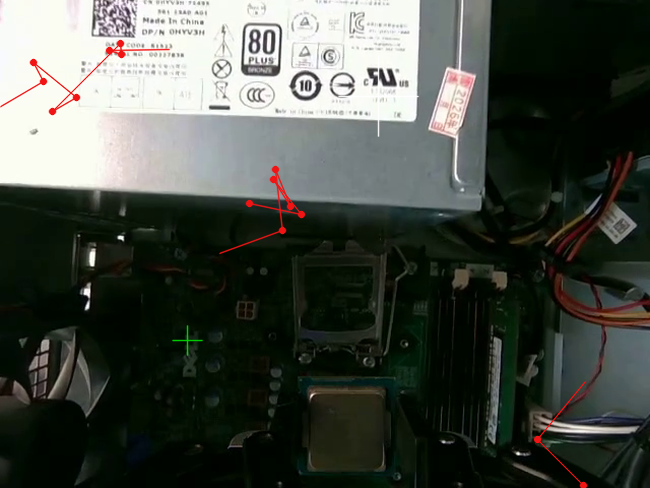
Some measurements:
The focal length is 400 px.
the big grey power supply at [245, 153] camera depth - 0.090 m
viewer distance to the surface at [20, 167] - 0.090 m
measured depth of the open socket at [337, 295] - 0.231 m
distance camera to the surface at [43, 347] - 0.175 m
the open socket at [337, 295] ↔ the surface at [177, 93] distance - 0.159 m
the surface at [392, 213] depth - 0.103 m
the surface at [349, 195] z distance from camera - 0.090 m
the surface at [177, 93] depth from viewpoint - 0.090 m
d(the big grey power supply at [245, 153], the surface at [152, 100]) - 0.024 m
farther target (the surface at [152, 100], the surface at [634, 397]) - The surface at [634, 397]
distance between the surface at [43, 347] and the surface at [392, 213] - 0.167 m
